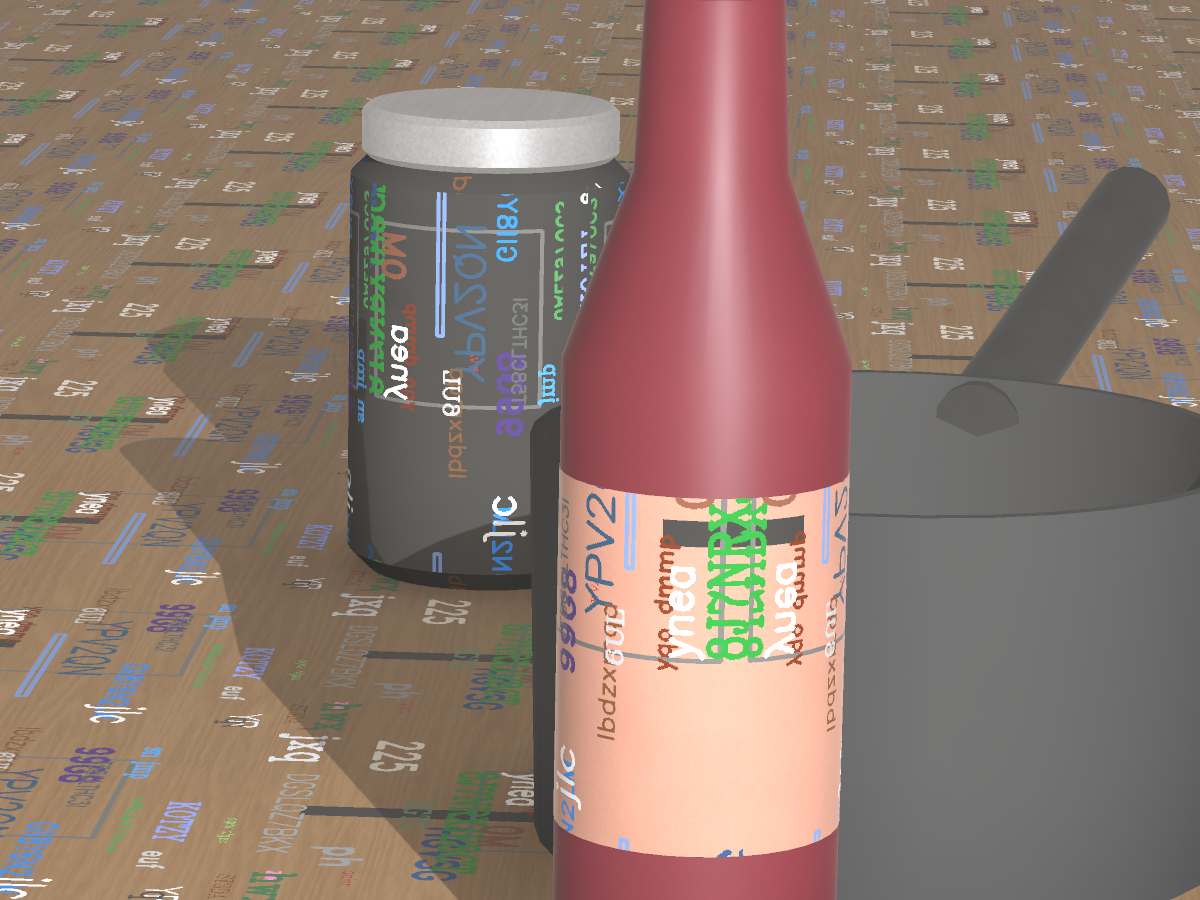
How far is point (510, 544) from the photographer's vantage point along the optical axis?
138.5 cm

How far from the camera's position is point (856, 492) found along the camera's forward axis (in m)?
1.23

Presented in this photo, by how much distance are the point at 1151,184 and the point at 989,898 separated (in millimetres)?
334

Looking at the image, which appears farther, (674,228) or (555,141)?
(555,141)

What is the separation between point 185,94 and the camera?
240.4 cm

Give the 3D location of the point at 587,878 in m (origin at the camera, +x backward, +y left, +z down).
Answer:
(-1.009, 0.003, 0.089)

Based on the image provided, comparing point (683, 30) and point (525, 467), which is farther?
point (525, 467)

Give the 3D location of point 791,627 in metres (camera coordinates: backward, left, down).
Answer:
(-0.993, -0.039, 0.036)

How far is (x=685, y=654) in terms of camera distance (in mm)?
989

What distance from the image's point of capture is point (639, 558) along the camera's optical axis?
3.240 ft

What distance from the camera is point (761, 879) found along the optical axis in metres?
1.00

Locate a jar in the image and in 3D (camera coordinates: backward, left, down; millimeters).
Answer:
(465, 317), at (-1371, 38, -37)

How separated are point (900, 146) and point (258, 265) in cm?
45.3

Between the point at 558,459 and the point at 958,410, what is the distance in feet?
0.48

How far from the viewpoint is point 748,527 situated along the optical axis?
3.229ft

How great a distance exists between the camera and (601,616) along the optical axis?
995 mm

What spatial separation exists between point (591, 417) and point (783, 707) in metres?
0.07

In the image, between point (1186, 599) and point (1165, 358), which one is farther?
point (1165, 358)
